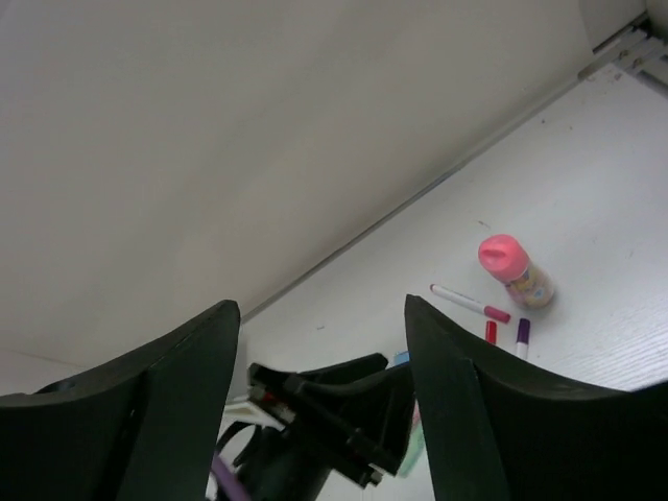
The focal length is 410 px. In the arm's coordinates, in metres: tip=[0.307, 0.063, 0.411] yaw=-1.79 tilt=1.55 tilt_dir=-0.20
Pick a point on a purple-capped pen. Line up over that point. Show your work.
Purple-capped pen: pixel (525, 326)
Going straight down, the gripper lands at: (606, 469)
Error right in the picture ≈ -0.027 m
Error up in the picture ≈ 0.155 m
Picture right, in the arm's axes = (cos(yaw), sin(yaw)) = (cos(-1.79), sin(-1.79)) = (-0.217, -0.976)
Picture up, in the arm's axes = (-sin(yaw), cos(yaw)) = (0.976, -0.217)
Move = error right × picture right + error up × picture up = -0.027 × (-0.217, -0.976) + 0.155 × (0.976, -0.217) = (0.157, -0.007) m
New position = tip + move = (0.307, 0.063) + (0.157, -0.007) = (0.464, 0.056) m
Distance to move = √(0.157² + (-0.007)²) = 0.157 m
Lined up to begin with (within 0.02 m)? 0.157 ≥ 0.02, so no
